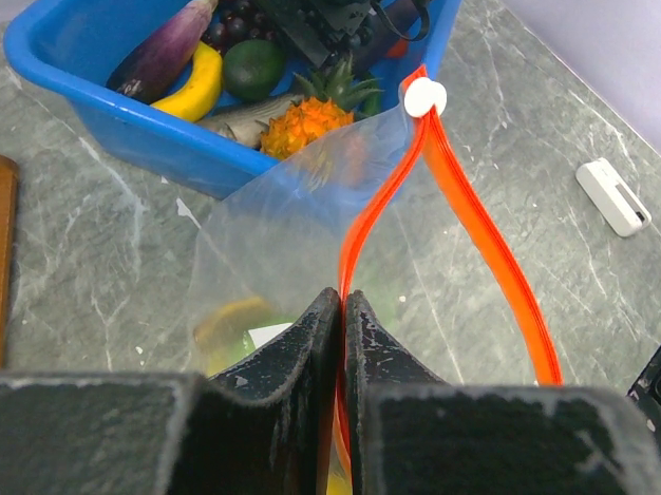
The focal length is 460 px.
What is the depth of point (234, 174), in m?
0.370
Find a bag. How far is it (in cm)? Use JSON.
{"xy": [422, 239], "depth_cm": 49.1}
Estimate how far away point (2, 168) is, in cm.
37.4
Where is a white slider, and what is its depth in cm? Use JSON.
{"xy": [624, 212], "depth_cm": 55.5}
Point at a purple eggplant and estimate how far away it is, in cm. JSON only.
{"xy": [146, 73], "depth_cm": 42.6}
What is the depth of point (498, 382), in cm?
44.2
